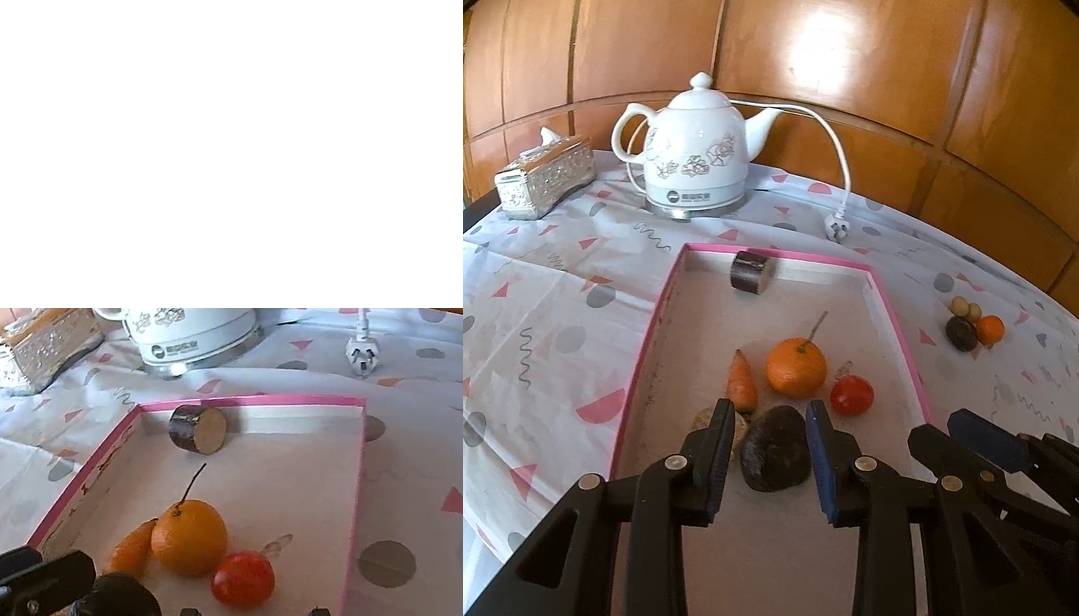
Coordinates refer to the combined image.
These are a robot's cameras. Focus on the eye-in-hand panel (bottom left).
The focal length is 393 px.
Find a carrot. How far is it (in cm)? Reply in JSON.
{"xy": [130, 548], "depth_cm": 21.3}
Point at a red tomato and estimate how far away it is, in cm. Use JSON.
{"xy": [242, 578], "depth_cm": 17.9}
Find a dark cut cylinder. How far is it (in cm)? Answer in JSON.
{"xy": [199, 431], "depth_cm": 26.7}
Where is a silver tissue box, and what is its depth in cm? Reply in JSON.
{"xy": [46, 348], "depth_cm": 49.9}
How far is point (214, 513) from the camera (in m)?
0.206
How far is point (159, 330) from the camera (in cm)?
37.4
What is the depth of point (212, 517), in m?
0.203
